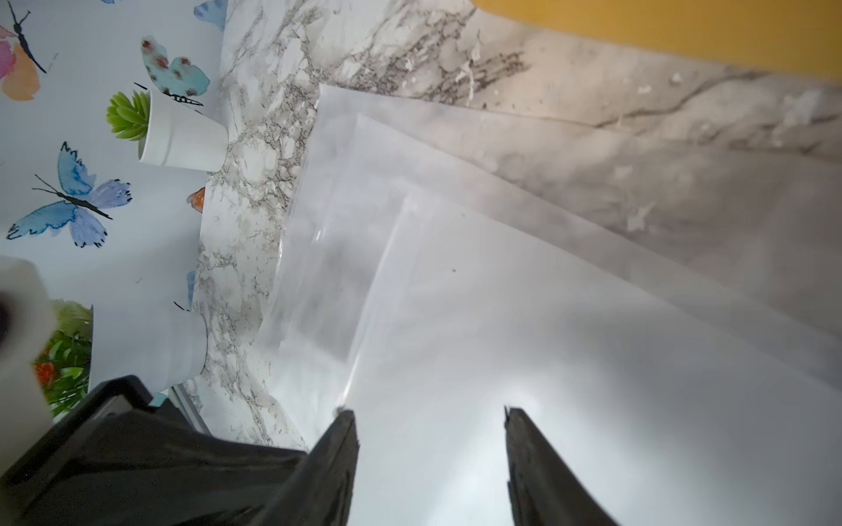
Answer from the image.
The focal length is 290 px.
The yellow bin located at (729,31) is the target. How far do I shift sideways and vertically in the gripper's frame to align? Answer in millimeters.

Go 106 mm right and 109 mm up.

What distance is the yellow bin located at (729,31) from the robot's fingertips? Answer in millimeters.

I estimate 165 mm.

